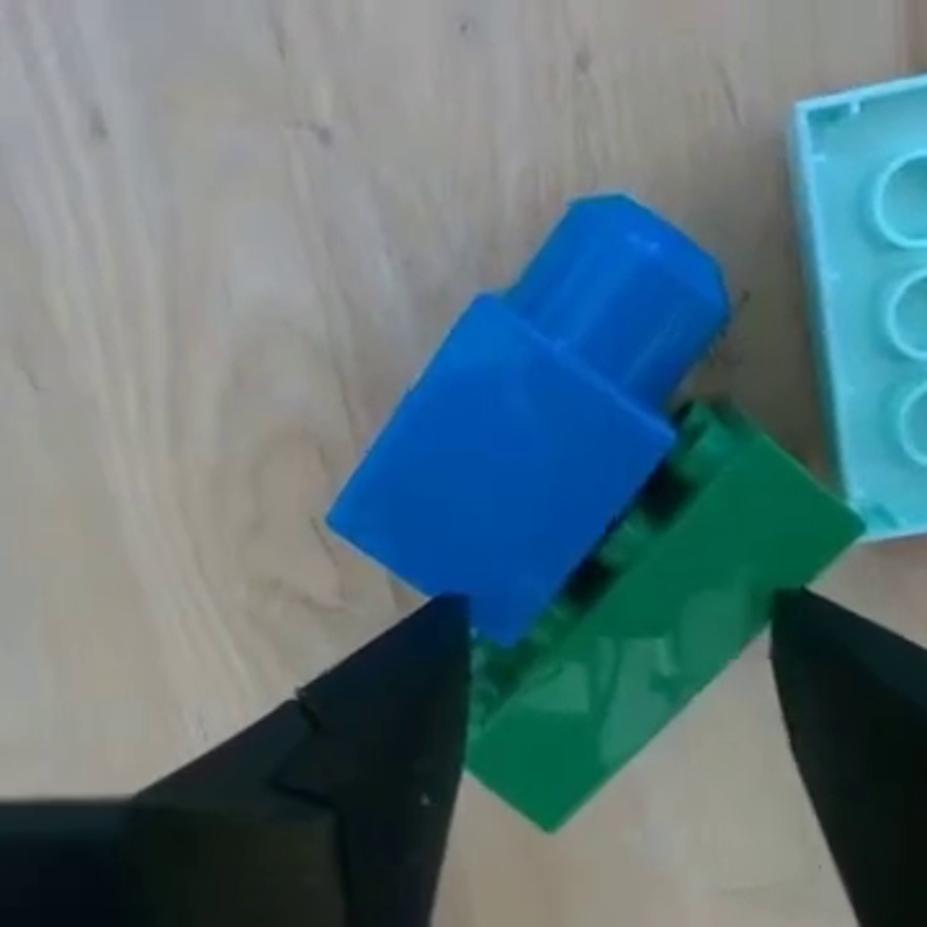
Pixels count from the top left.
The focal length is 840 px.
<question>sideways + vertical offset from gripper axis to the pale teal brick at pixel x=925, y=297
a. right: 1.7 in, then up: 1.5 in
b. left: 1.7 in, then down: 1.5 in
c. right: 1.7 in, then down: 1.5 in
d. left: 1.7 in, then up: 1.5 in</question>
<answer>a</answer>
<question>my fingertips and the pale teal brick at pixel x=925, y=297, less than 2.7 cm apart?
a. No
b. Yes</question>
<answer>a</answer>
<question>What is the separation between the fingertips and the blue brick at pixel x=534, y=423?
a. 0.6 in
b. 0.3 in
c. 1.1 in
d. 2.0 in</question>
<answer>c</answer>
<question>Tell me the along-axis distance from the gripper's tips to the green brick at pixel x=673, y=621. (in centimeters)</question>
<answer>0.7 cm</answer>
